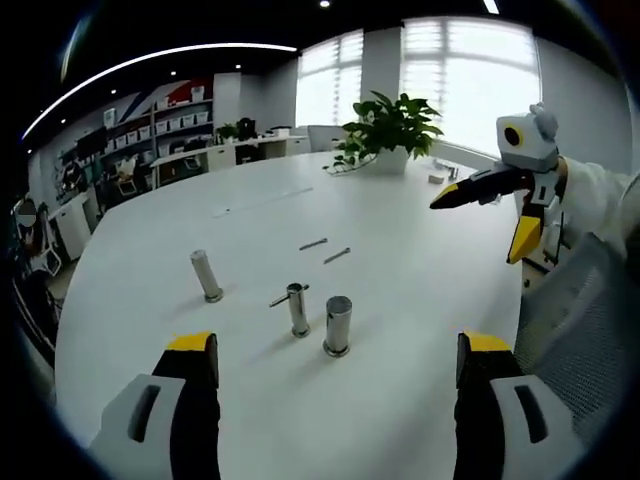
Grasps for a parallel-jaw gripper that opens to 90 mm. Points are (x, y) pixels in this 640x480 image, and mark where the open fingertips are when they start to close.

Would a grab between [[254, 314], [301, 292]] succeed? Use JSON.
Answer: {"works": false, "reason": "slips"}

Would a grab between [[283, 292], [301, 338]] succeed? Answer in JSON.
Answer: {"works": true}

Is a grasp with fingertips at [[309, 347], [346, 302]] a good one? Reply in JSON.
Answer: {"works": true}

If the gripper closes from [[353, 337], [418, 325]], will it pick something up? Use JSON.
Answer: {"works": false, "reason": "finger_hits_object"}

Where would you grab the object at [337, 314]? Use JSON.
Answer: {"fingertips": [[305, 322], [368, 331]]}

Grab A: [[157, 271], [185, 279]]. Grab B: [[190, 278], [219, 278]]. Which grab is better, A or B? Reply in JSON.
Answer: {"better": "B", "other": "misses"}

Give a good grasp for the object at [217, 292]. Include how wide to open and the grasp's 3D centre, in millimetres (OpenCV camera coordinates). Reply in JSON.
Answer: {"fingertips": [[190, 282], [220, 270]], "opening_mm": 41, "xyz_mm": [-150, 38, 213]}

